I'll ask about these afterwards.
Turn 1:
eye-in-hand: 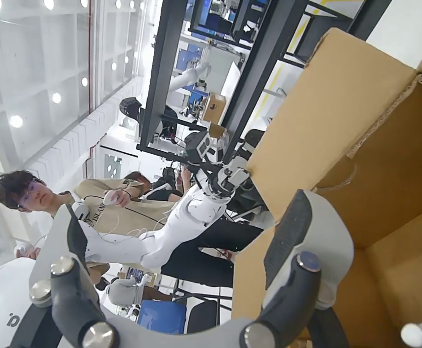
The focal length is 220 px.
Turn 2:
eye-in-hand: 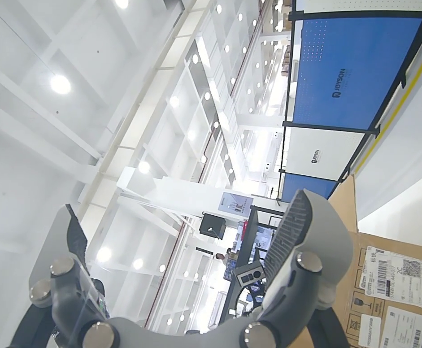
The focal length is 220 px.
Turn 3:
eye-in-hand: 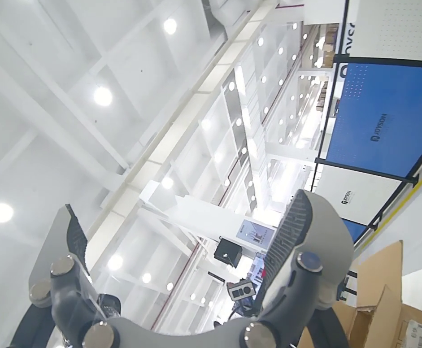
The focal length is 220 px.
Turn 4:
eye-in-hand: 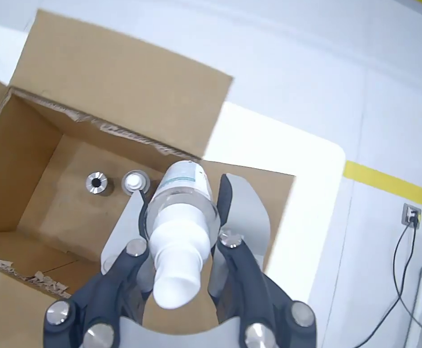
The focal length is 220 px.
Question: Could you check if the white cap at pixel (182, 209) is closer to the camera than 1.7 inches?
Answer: No

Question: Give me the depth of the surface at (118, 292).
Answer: 2.7 inches

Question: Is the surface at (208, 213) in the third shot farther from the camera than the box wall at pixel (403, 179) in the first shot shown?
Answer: Yes

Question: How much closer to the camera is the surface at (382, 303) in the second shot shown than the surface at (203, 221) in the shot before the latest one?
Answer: 168.9 inches

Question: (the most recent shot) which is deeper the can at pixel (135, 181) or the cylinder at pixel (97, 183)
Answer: The cylinder

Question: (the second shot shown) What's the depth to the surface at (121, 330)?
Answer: 2.2 inches

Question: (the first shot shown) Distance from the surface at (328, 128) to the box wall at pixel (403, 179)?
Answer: 3.9 inches

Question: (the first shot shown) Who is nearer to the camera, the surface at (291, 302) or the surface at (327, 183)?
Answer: The surface at (291, 302)

